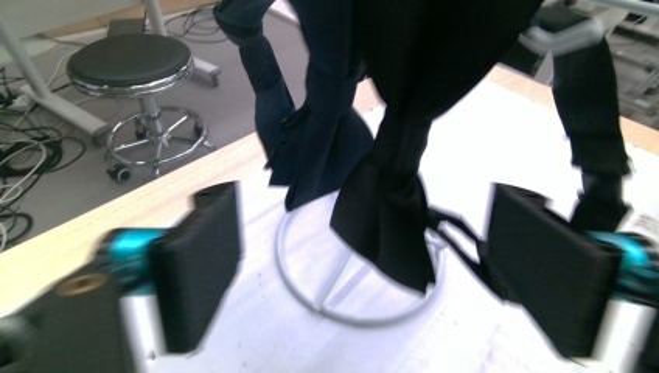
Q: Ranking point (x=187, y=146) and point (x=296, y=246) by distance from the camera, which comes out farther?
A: Point (x=187, y=146)
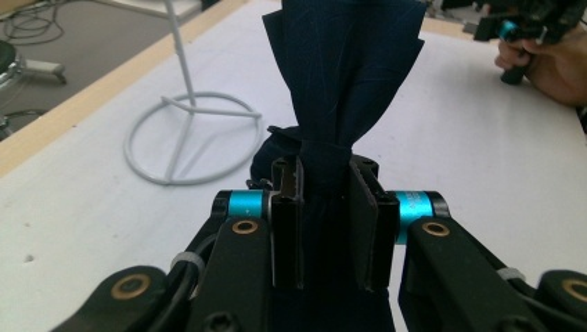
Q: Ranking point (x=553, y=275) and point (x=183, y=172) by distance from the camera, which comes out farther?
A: Point (x=183, y=172)
